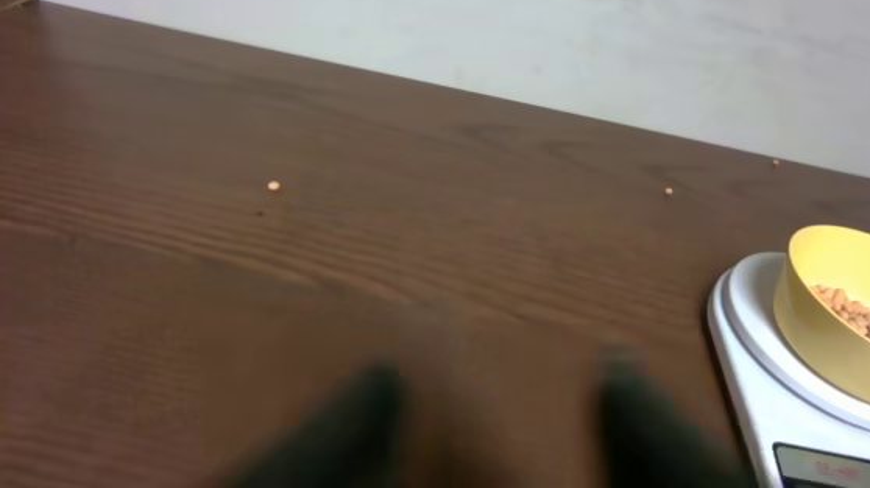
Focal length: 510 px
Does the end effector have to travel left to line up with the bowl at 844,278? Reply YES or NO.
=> NO
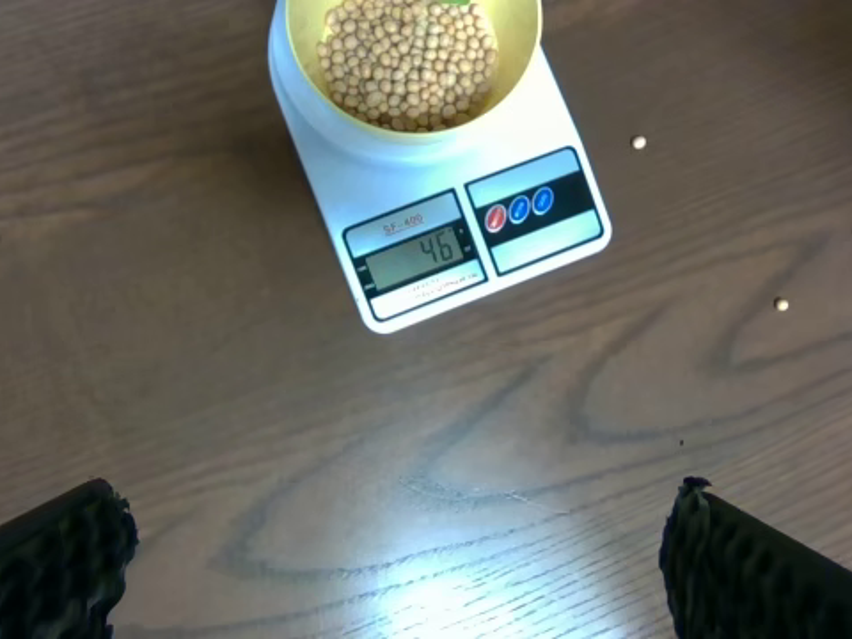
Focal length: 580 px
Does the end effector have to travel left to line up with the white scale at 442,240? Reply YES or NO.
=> NO
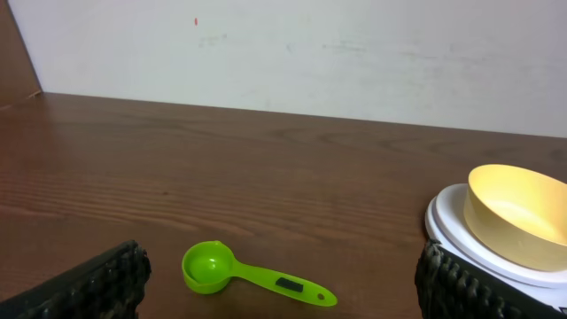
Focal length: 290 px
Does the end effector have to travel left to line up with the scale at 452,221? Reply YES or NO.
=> NO
